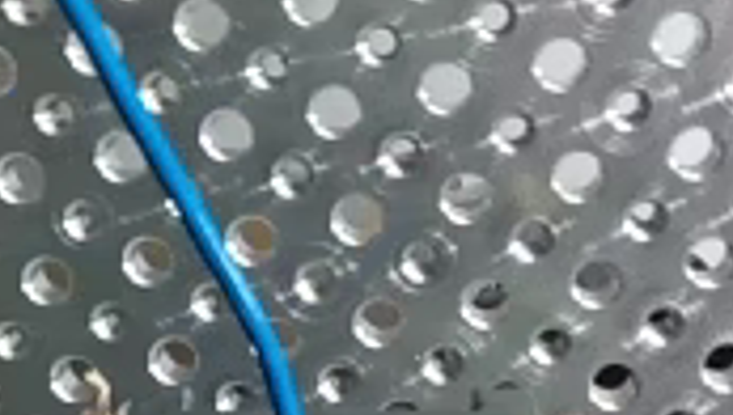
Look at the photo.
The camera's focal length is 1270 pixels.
(1) How much distance lies between point column 324, row 48 and point column 319, row 19, point to point (cm)?
Solution: 0.5
(2) Please report the distance between the lens and point column 404, row 112. Report lengths in cm.
Solution: 22.8
(3) distance from camera to point column 324, row 48 (cm)?
Solution: 22.7
